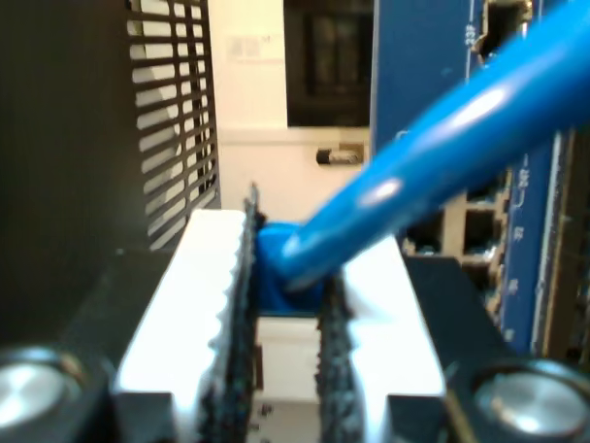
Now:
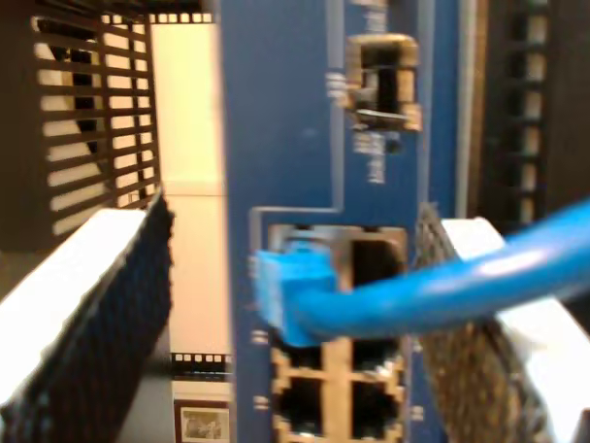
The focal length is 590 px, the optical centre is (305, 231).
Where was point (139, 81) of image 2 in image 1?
[194, 30]
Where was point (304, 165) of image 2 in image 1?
[440, 97]
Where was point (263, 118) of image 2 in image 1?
[410, 61]
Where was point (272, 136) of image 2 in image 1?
[416, 75]
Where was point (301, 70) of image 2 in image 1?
[442, 23]
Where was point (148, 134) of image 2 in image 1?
[204, 82]
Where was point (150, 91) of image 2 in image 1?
[205, 40]
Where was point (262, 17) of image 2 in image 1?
out of view
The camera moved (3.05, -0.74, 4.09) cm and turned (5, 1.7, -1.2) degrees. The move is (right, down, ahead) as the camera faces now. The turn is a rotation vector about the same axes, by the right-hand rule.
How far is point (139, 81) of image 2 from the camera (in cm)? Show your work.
Match in image 1: (194, 30)
Lens distortion: small
With the camera's turn undone = (194, 30) rotated by (-5, -1.7, 1.2) degrees = (182, 83)
Parallax in x = 182 - 139 = 43 px
Pixels from centre = 182 - 305 = -123 px
Depth = (focal length * move right - pixels from centre * move ahead) / parallax = (590 * 3.05 - (-123) * 4.09) / 43 = (1799.5 - (-503.07)) / 43 = 2302.57 / 43 = 53.5 cm
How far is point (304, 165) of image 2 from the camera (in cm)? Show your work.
Match in image 1: (440, 97)
Lens distortion: small
With the camera's turn undone = (440, 97) rotated by (-5, -1.7, 1.2) degrees = (422, 153)
Parallax in x = 422 - 304 = 118 px
Pixels from centre = 422 - 305 = 117 px
Depth = (focal length * move right - pixels from centre * move ahead) / parallax = (590 * 3.05 - 117 * 4.09) / 118 = (1799.5 - 478.53) / 118 = 1320.97 / 118 = 11.2 cm
